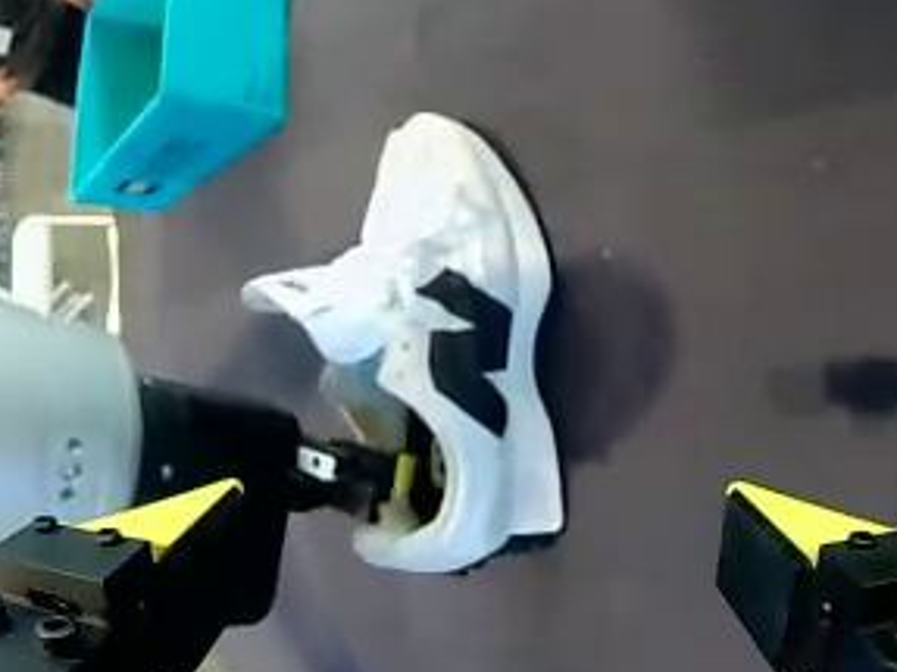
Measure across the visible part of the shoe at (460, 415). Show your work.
True span ≈ 22.1 cm
Endpoints: (368, 209), (514, 534)
Span in the image = √((514 - 368)² + (534 - 209)²) = 356 px
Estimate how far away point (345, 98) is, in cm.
56.3
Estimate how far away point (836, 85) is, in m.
0.294
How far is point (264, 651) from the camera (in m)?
0.652
